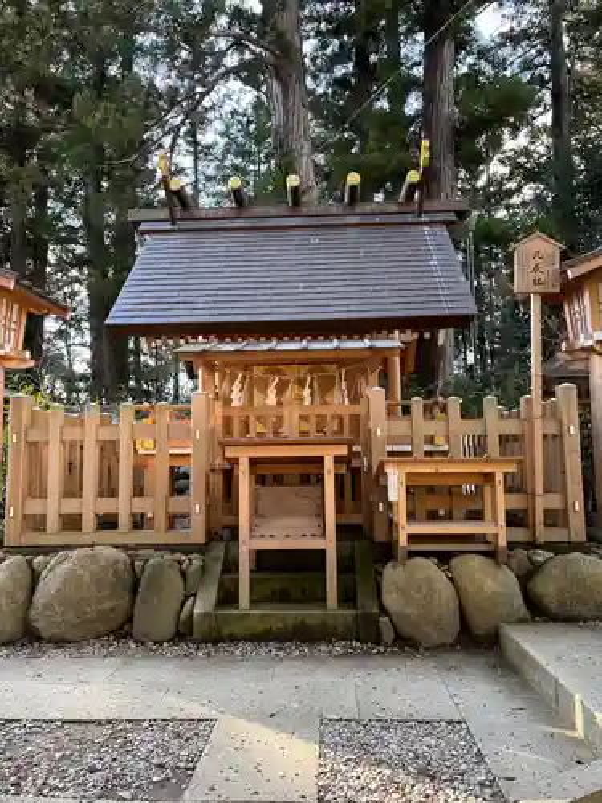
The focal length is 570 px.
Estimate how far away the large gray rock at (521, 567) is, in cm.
474.6
